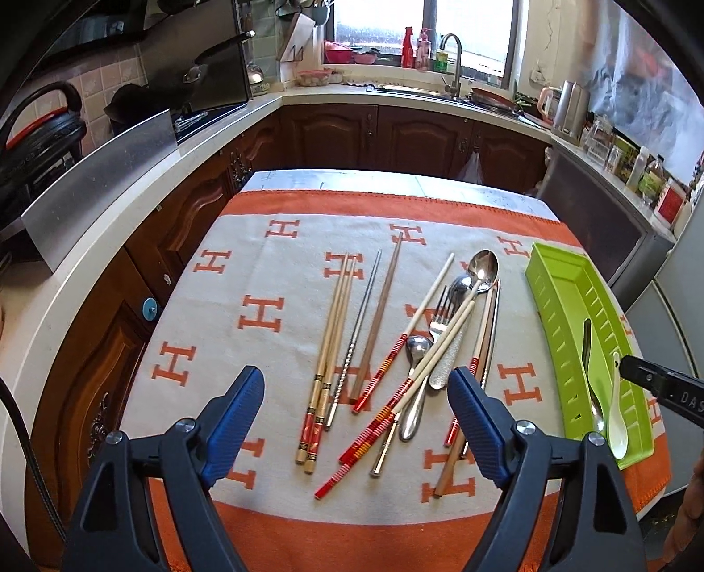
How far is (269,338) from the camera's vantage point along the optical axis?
26.9 centimetres

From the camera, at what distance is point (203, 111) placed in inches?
25.57

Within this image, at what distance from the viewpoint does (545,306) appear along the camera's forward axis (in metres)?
0.275

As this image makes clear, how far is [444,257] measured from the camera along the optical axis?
360mm

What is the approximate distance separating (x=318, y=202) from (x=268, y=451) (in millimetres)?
375

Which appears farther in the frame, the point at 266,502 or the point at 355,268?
the point at 355,268

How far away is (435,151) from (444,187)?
1.834 feet

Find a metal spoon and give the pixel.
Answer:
(585, 353)

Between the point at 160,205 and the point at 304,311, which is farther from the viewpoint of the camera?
the point at 160,205

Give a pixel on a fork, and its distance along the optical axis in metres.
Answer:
(441, 308), 0.299 metres

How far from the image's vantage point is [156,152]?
351mm

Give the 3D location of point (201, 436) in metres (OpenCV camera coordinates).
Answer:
(-0.045, 0.044, 0.063)

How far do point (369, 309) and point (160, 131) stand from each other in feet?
1.559

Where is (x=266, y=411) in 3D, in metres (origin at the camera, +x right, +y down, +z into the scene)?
(-0.076, 0.110, 0.217)

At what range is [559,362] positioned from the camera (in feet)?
0.748

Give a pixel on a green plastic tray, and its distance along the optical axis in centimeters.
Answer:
(560, 281), 33.6 centimeters

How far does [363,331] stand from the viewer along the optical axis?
10.95 inches

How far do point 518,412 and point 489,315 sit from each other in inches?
4.69

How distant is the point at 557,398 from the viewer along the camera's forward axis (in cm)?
21.8

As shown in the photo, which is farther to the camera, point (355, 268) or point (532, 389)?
point (355, 268)

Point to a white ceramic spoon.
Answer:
(618, 420)
